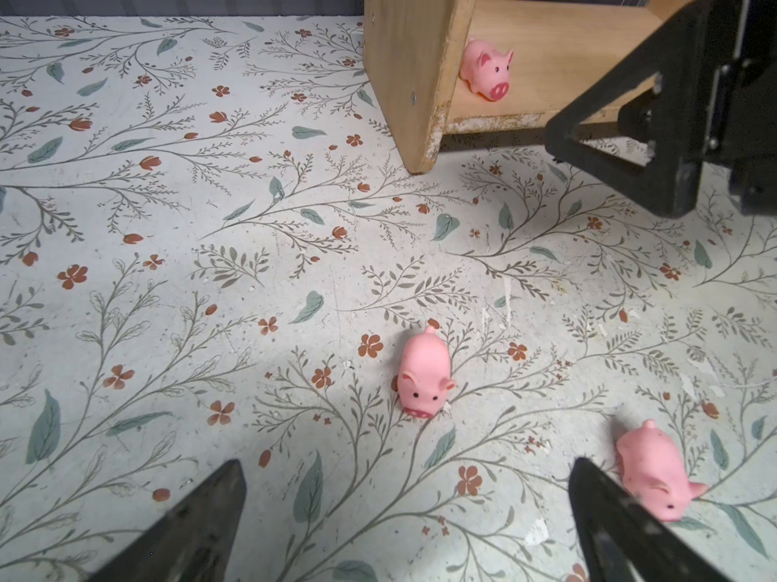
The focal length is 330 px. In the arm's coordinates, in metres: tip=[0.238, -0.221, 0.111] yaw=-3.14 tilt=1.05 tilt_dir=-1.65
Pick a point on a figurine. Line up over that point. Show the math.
Figurine: at (423, 380)
Where the gripper would land: (379, 498)
Error right in the image ≈ 0.022 m
Error up in the image ≈ 0.053 m
Image right, in the arm's axes = (cos(yaw), sin(yaw)) = (cos(-3.14), sin(-3.14)) = (-1.000, -0.002)
Image up, in the arm's axes = (-sin(yaw), cos(yaw)) = (0.002, -1.000)
Move = error right · image right + error up · image up = 0.022 · (-1.000, -0.002) + 0.053 · (0.002, -1.000) = (-0.022, -0.053) m
New position = tip + move = (0.238, -0.221) + (-0.022, -0.053) = (0.216, -0.274) m
Distance to move = √((-0.022)² + (-0.053)²) = 0.057 m
Already lined up (within 0.02 m)? 0.057 ≥ 0.02, so no
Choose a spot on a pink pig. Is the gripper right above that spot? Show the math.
Pink pig: at (656, 481)
Where the gripper would land: (379, 498)
Error right in the image ≈ 0.154 m
Error up in the image ≈ 0.006 m
Image right, in the arm's axes = (cos(yaw), sin(yaw)) = (cos(-3.14), sin(-3.14)) = (-1.000, -0.002)
Image up, in the arm's axes = (-sin(yaw), cos(yaw)) = (0.002, -1.000)
Move = error right · image right + error up · image up = 0.154 · (-1.000, -0.002) + 0.006 · (0.002, -1.000) = (-0.154, -0.006) m
New position = tip + move = (0.238, -0.221) + (-0.154, -0.006) = (0.084, -0.227) m
Distance to move = √((-0.154)² + (-0.006)²) = 0.154 m
Lined up (within 0.02 m)? 0.154 ≥ 0.02, so no
